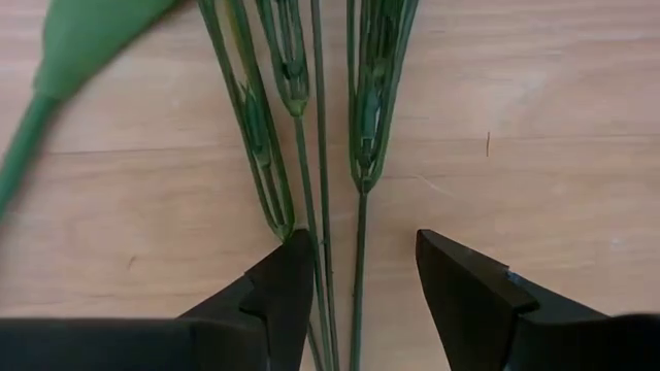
### Note to self: check how much farther pixel (588,268) is from the camera than pixel (130,326).
Seen from the camera, pixel (588,268) lies further off than pixel (130,326) by about 8.4 centimetres.

### Pixel (326,169) is how far from the camera?
The depth of pixel (326,169) is 10.7 centimetres.

### From this vantage point, how far off is pixel (360,171)?
Pixel (360,171) lies at roughly 10.8 centimetres from the camera.

### What's the depth to pixel (462,34)?
Pixel (462,34) sits 10.3 centimetres from the camera.

### I'd like the distance from the camera to pixel (80,221).
The estimated depth of pixel (80,221) from the camera is 10.4 centimetres.

### Find the depth of pixel (166,75).
The range from the camera to pixel (166,75) is 9.9 centimetres.

